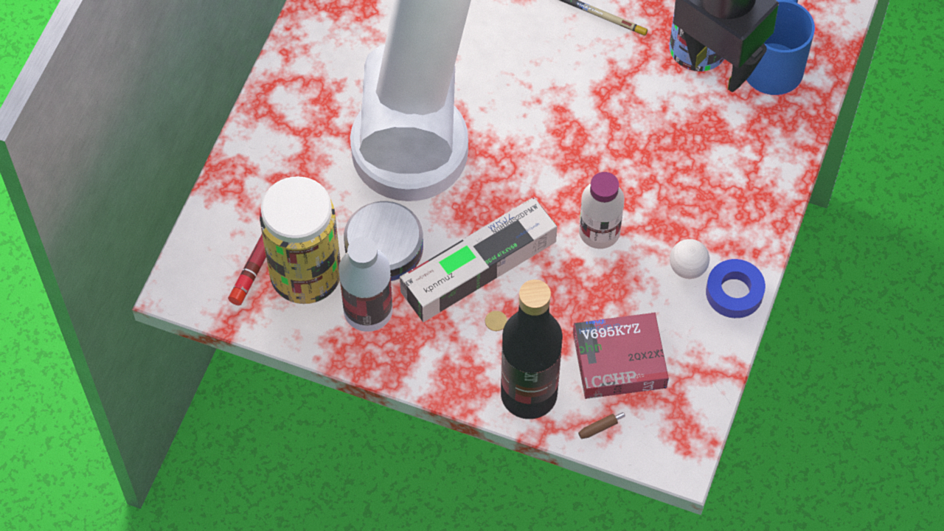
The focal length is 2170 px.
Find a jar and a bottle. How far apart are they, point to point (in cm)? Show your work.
Jar: pixel (300, 240), depth ~ 219.4 cm
Bottle: pixel (531, 355), depth ~ 212.9 cm
Difference in the image plane ~ 25.8 cm
Depth difference = 219.4 - 212.9 = 6.5 cm
Total distance = sqrt(difference in the image plane**2 + depth difference**2) = sqrt(25.8**2 + 6.5**2) = 26.6 cm
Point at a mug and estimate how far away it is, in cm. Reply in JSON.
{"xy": [785, 51], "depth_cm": 236.6}
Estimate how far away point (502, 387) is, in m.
2.237
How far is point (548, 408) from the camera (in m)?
2.252
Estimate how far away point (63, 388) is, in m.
2.970
